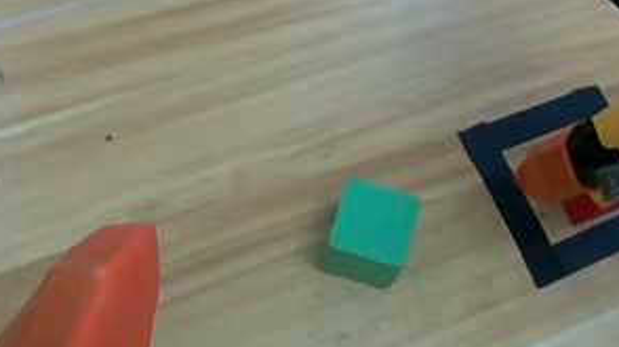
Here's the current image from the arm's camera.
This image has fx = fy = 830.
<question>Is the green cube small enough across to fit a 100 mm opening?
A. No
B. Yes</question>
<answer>B. Yes</answer>
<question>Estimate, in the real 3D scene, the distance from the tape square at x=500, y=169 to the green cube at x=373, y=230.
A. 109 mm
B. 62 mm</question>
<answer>A. 109 mm</answer>
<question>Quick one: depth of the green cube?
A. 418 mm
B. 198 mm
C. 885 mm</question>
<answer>A. 418 mm</answer>
